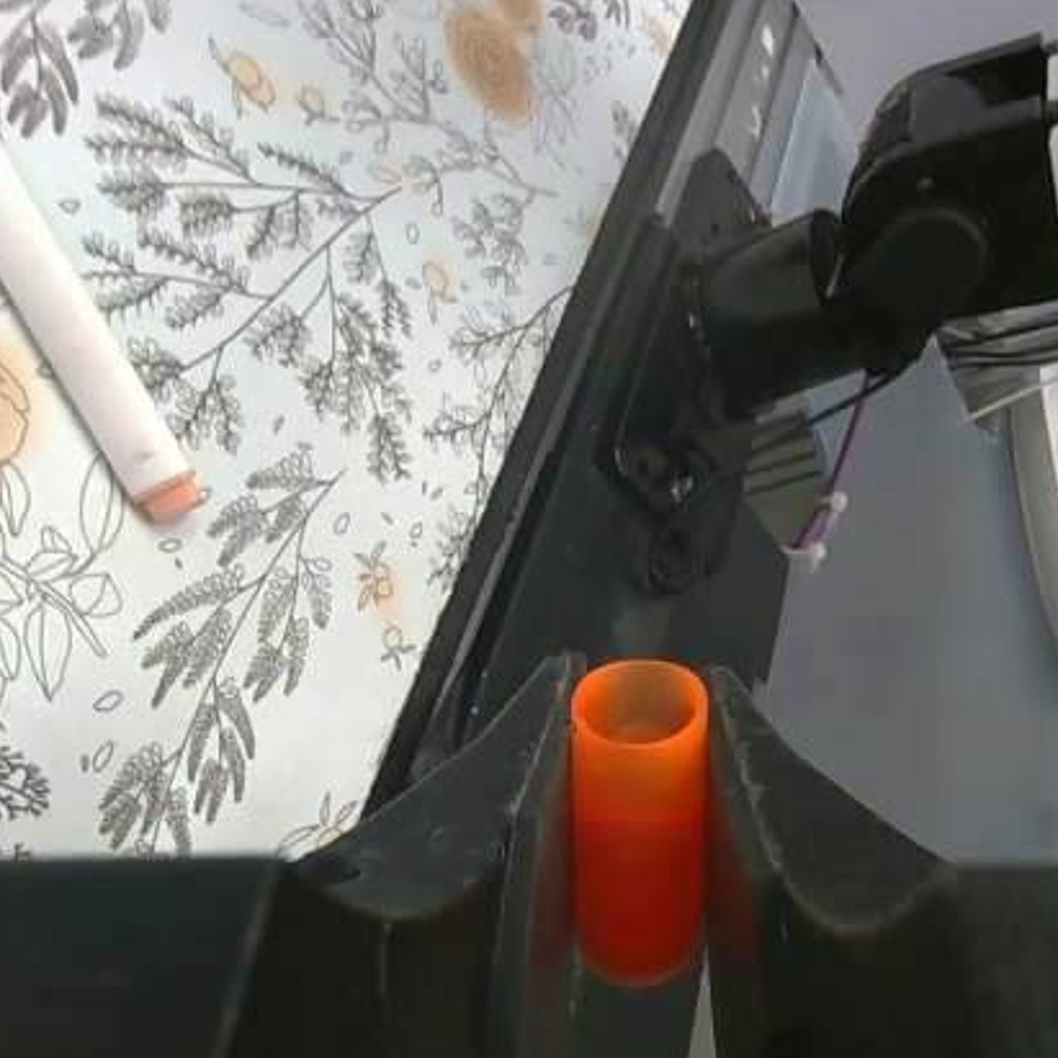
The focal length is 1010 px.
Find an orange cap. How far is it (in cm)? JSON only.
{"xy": [637, 709], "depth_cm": 13.4}
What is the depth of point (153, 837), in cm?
19.1
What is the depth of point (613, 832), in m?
0.11
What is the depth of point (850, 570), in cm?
48.0
